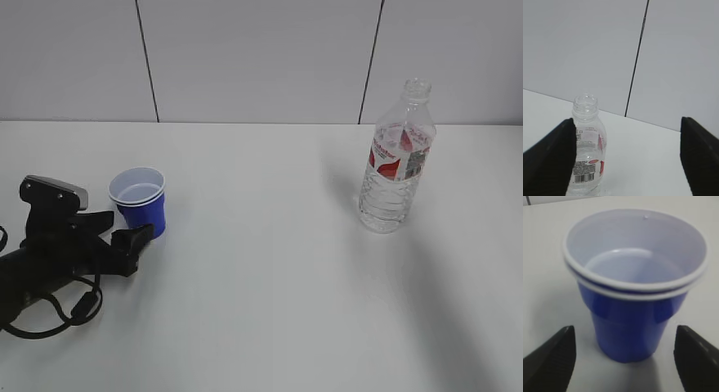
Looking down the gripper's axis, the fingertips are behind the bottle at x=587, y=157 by 11.2 centimetres.
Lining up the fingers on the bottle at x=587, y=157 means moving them 4.9 centimetres left and 11.8 centimetres down.
